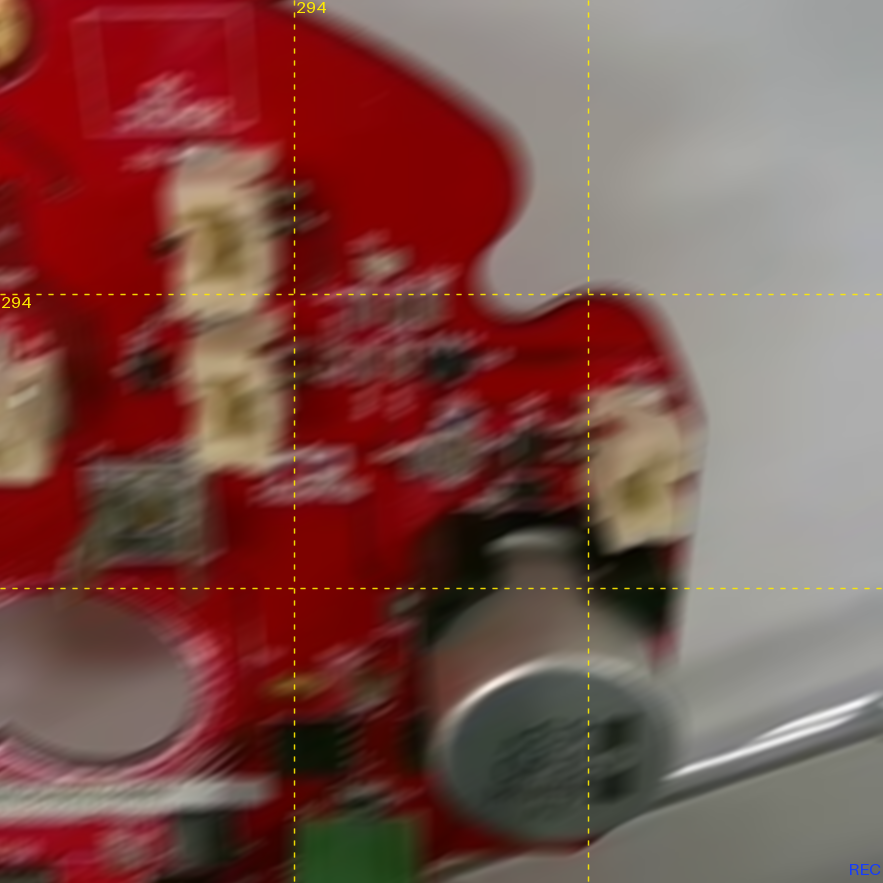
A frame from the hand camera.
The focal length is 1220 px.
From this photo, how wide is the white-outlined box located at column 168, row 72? The white-outlined box located at column 168, row 72: about 1.1 cm.
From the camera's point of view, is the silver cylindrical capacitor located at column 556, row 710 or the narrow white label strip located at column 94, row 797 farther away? The narrow white label strip.
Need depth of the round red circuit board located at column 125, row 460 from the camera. It's roughly 9.8 cm from the lens.
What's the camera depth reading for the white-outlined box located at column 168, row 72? Approximately 8.6 cm.
